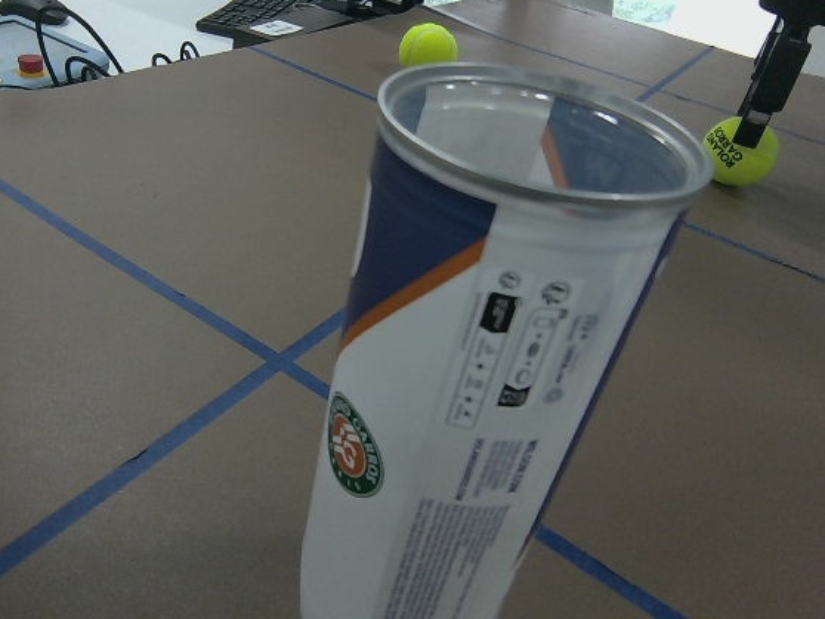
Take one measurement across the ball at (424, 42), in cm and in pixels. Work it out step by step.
Actual size: about 6.6 cm
Endpoints: (399, 46), (455, 39)
Size in pixels = sqrt((455 - 399)^2 + (46 - 39)^2) = 56 px
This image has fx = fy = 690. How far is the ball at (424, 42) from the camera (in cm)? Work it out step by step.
Distance = focal length * actual size / size in pixels = 690 * 6.6 / 56 = 81.3 cm
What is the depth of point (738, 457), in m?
0.379
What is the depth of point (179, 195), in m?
0.522
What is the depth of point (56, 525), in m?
0.285
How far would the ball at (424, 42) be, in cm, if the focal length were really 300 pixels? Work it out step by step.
Distance = focal length * actual size / size in pixels = 300 * 6.6 / 56 = 35.4 cm
